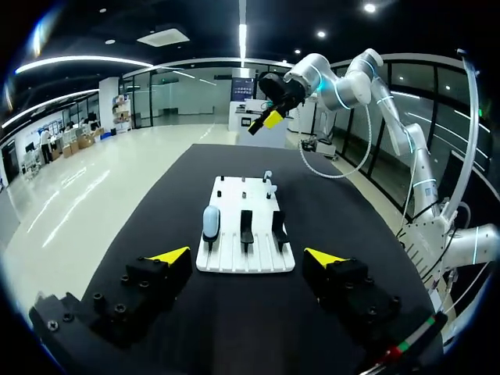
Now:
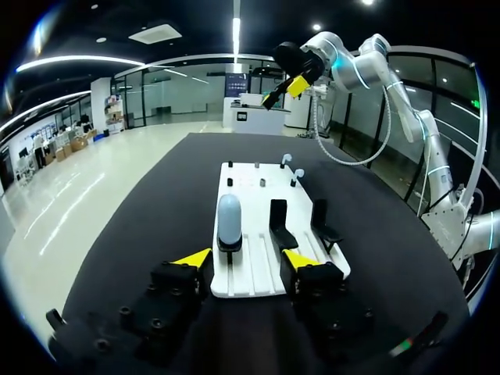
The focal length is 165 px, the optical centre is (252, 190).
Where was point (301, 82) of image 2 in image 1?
[275, 116]
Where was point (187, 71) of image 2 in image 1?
[195, 73]
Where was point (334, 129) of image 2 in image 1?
[338, 135]
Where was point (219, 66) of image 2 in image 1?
[226, 69]
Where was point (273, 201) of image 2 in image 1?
[242, 211]
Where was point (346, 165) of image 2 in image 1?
[327, 178]
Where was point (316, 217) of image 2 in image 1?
[275, 224]
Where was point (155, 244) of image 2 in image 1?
[163, 236]
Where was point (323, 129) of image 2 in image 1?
[325, 135]
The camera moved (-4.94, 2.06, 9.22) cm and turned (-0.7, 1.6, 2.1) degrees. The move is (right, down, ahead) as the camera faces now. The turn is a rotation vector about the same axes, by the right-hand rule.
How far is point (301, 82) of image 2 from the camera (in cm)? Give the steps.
Same point in image 1: (275, 116)
Lens distortion: too large to triangulate
Depth ~ 22.6 cm
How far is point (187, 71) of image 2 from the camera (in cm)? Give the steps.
Same point in image 1: (195, 73)
Lens distortion: too large to triangulate
Depth ~ 374.6 cm
